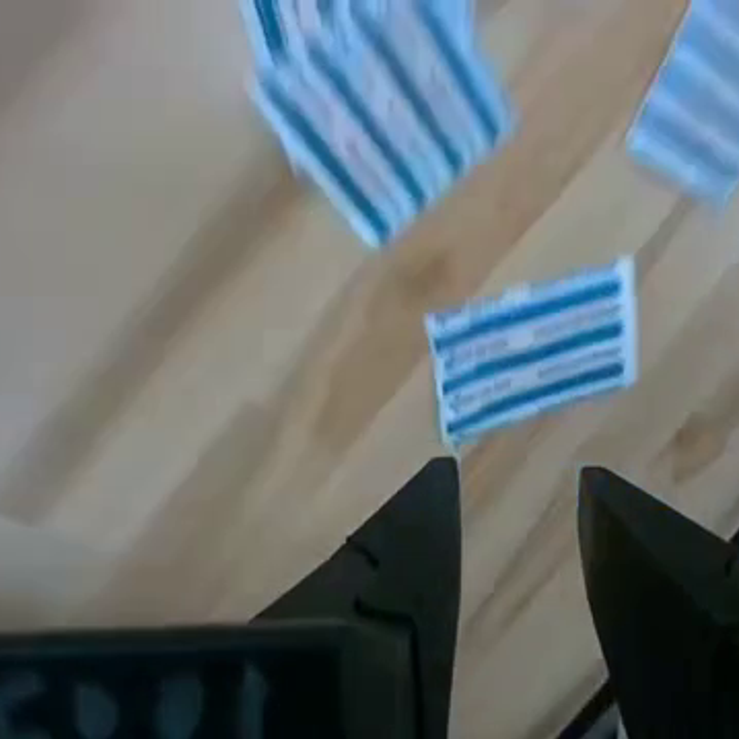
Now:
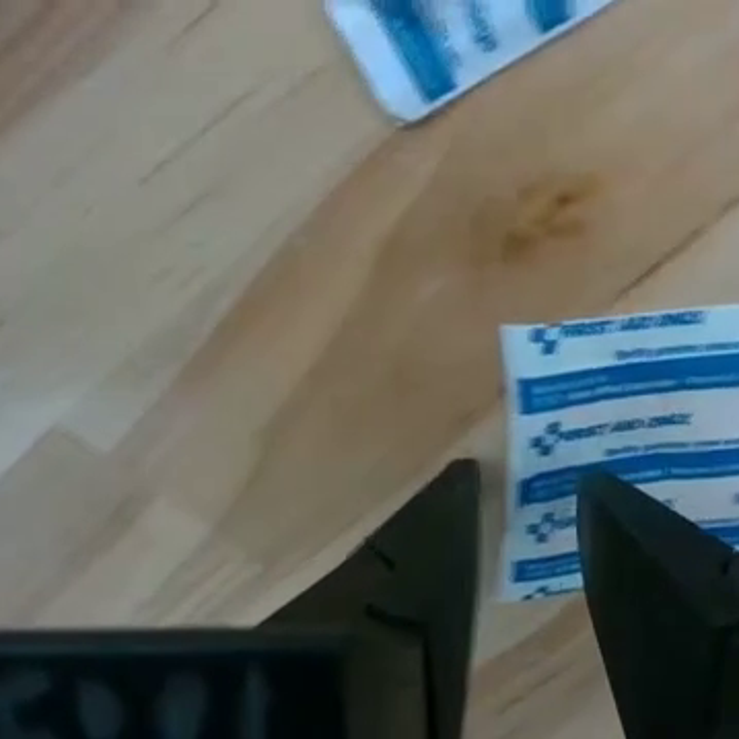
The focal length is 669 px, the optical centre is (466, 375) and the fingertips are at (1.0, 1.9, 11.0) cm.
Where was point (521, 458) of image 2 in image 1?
[441, 373]
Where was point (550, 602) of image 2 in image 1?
[467, 440]
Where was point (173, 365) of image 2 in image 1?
[282, 376]
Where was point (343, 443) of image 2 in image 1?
[364, 384]
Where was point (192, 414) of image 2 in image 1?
[294, 399]
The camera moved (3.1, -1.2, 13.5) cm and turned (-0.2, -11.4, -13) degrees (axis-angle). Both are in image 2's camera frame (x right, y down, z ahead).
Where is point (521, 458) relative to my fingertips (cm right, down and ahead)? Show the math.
Same point in image 1: (441, 373)
Lens distortion: small
With the camera's turn undone = (441, 373) rotated by (0.2, 11.4, 13) degrees = (575, 380)
Disparity in y = 380 − 458 = -78 px
Pixels from centre = 380 − 375 = 5 px
Depth = (focal length × move down − pixels from centre × move ahead) / disparity = (669 × (-1.2) − 5 × 13.5) / (-78) = (-802.8 − 67.5) / (-78) = -870.3 / (-78) = 11.2 cm
Right of the camera = (x − centre x) × depth / focal length = (521 − 466) × 11.2 / 669 = 0.9 cm
Down from the camera = (y − centre y) × depth / focal length = (458 − 375) × 11.2 / 669 = 1.4 cm
From the fingertips = (right, down, depth) − fingertips = (0.9, 1.4, 11.2) − (1.0, 1.9, 11.0) = (-0.1, -0.5, 0.2) cm
If I closed now, would that point be between the fingertips? yes
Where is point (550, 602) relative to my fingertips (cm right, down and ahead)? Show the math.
Same point in image 1: (467, 440)
Lens distortion: small
With the camera's turn undone = (467, 440) rotated by (0.2, 11.4, 13) degrees = (586, 453)
Disparity in y = 453 − 602 = -149 px
Pixels from centre = 453 − 375 = 78 px
Depth = (focal length × move down − pixels from centre × move ahead) / disparity = (669 × (-1.2) − 78 × 13.5) / (-149) = (-802.8 − 1053) / (-149) = -1855.8 / (-149) = 12.5 cm
Right of the camera = (x − centre x) × depth / focal length = (550 − 466) × 12.5 / 669 = 1.6 cm
Down from the camera = (y − centre y) × depth / focal length = (602 − 375) × 12.5 / 669 = 4.2 cm
From the fingertips = (right, down, depth) − fingertips = (1.6, 4.2, 12.5) − (1.0, 1.9, 11.0) = (0.6, 2.3, 1.5) cm
If I closed now, would that point be between the fingertips? no
